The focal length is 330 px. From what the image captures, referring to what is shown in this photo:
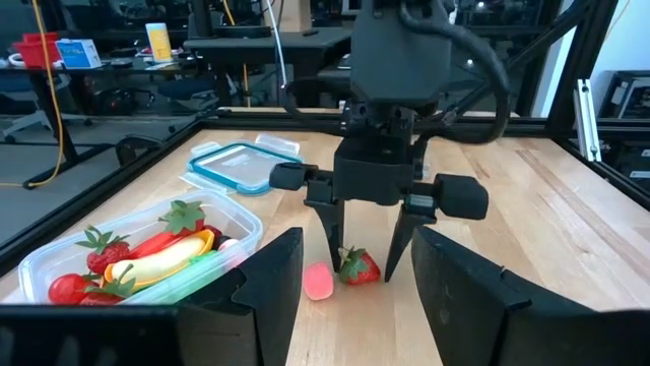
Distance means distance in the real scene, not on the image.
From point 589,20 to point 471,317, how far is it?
2.264 feet

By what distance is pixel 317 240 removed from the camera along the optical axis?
0.366m

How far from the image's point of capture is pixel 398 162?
226mm

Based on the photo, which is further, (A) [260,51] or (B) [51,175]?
(B) [51,175]

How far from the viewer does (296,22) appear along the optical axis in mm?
1129

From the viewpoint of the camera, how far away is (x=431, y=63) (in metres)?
0.191

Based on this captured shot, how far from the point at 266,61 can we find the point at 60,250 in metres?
0.807

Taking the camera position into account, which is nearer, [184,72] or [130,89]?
[184,72]

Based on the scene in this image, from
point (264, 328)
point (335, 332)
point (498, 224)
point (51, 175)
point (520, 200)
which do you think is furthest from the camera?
point (51, 175)

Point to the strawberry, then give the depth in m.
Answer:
(358,266), 0.297 m

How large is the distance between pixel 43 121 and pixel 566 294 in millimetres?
4073

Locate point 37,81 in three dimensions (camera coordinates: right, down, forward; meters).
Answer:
(-1.954, -0.702, 2.186)

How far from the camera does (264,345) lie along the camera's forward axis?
0.066 m

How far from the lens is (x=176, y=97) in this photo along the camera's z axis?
2.861 metres

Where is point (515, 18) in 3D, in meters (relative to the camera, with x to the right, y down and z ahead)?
(1.927, -1.723, 3.348)

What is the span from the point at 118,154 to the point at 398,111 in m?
0.515

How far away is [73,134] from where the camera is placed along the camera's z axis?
304.8 centimetres

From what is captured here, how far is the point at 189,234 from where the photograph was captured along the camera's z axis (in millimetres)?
321
